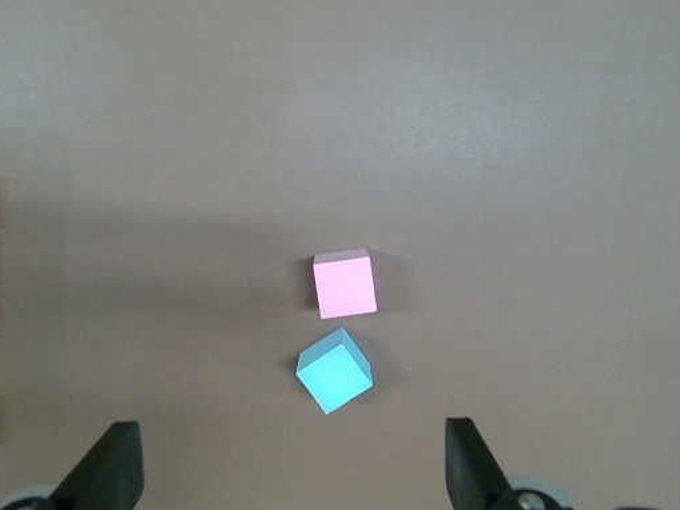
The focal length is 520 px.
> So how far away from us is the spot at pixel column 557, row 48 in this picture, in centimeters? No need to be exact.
Depth: 56 cm.
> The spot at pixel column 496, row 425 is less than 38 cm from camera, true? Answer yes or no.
No.
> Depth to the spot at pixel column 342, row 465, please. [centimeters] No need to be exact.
Looks like 65 cm.
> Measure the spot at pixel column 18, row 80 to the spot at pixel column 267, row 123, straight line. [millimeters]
They're about 285 mm apart.
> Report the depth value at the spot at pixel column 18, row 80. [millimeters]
The camera is 560 mm from the spot at pixel column 18, row 80.
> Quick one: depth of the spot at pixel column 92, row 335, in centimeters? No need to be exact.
The spot at pixel column 92, row 335 sits about 61 cm away.
